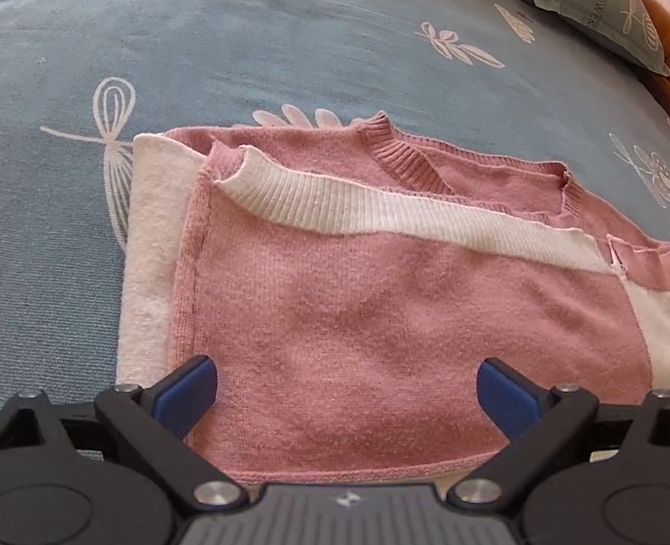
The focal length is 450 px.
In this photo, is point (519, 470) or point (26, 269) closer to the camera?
point (519, 470)

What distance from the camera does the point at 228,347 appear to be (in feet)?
0.546

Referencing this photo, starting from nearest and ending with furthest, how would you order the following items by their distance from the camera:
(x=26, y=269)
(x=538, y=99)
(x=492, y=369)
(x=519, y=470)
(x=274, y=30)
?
(x=519, y=470), (x=492, y=369), (x=26, y=269), (x=274, y=30), (x=538, y=99)

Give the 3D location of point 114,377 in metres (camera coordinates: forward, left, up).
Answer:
(0.161, 0.090, -0.043)

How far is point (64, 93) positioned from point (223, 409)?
0.213 m

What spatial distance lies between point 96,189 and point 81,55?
0.414 ft

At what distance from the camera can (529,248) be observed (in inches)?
10.21

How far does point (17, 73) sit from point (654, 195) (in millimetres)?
686

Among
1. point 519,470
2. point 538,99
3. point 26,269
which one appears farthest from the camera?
point 538,99

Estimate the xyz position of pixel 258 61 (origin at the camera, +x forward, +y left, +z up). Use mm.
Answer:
(310, 60, 160)

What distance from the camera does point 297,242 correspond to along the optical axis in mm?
212

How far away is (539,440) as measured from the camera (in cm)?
7.1

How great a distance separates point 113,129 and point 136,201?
0.067 meters

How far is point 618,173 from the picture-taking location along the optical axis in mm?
450

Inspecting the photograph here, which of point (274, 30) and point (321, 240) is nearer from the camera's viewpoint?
point (321, 240)

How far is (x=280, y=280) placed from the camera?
195 mm

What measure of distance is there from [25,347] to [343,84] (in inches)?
11.36

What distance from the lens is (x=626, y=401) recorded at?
237 mm

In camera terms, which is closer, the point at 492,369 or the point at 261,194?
the point at 492,369

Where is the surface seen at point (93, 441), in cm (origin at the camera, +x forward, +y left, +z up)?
(8.3, 5.4, -3.8)

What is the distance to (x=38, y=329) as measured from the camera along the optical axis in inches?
6.18

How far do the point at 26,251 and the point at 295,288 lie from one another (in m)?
0.130

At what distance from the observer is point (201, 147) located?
8.70 inches
